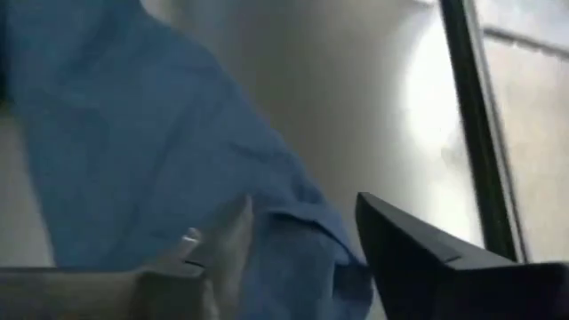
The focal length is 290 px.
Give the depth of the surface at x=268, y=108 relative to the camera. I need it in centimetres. 22.3
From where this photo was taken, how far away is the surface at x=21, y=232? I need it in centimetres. 15.9
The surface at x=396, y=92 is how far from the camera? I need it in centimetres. 26.9
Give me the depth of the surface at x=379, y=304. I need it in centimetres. 22.1
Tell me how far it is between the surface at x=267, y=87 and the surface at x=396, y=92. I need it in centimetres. 12.6
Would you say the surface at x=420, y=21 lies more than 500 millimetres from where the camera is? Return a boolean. False
